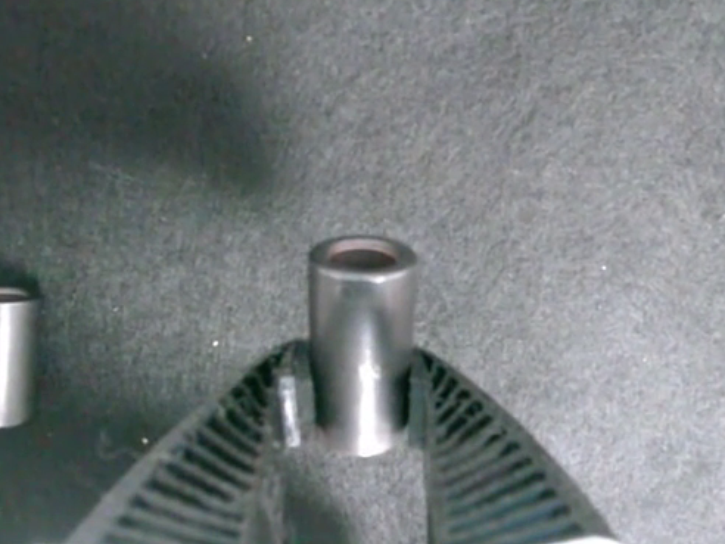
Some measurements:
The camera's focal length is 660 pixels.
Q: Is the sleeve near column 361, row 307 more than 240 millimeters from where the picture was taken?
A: No
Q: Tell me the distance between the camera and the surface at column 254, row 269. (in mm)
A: The depth is 186 millimeters.
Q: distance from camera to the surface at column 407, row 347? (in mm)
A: Roughly 122 millimeters.
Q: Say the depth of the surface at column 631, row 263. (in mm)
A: Roughly 181 millimeters from the viewpoint.
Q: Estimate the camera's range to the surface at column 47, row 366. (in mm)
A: About 193 millimeters from the camera.
